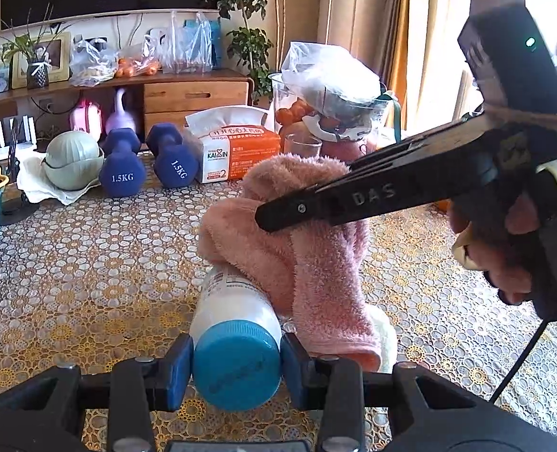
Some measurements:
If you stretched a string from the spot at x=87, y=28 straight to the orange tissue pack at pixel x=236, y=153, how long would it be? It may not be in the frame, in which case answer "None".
157.0 cm

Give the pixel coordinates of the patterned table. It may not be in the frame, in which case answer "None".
x=72, y=273

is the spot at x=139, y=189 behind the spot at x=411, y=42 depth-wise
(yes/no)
no

